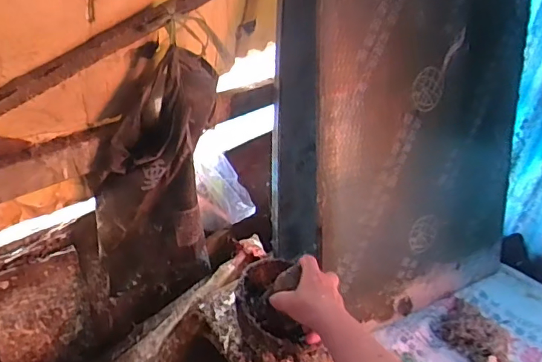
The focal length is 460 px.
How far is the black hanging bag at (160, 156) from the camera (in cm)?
67.2
